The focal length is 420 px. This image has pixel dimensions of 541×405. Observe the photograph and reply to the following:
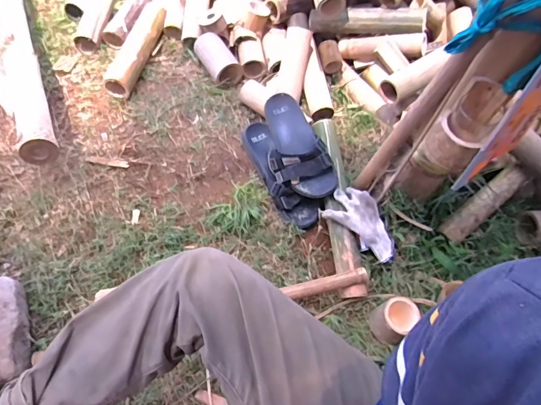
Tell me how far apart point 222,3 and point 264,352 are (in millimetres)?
1033

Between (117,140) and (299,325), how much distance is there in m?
0.68

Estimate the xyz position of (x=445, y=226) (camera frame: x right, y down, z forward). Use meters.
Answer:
(0.409, 0.056, 0.974)

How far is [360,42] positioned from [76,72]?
29.98 inches

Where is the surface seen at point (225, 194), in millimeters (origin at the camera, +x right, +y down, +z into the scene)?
(-101, -18, 938)

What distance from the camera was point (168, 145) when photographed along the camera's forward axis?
0.98 metres

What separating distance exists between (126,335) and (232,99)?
70.9 cm

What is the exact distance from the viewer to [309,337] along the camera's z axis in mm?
517

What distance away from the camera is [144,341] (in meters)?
0.52

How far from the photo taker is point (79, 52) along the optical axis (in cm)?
114.5

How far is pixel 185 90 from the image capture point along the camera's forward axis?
3.578 feet

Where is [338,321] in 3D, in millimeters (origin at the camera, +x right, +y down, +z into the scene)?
(140, 245, 855)

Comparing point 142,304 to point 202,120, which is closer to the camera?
point 142,304

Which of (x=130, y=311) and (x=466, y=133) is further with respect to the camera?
(x=466, y=133)

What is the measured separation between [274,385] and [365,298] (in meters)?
0.42

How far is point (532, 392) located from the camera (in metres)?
0.19

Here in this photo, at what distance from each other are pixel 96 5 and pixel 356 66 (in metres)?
0.75

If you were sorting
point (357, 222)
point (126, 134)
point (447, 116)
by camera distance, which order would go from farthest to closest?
point (126, 134)
point (357, 222)
point (447, 116)

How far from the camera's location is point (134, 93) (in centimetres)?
108.1

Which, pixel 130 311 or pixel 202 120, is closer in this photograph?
pixel 130 311

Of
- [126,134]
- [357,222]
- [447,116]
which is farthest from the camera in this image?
[126,134]

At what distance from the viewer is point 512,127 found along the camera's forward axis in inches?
25.34

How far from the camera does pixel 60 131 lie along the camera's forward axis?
0.98 meters
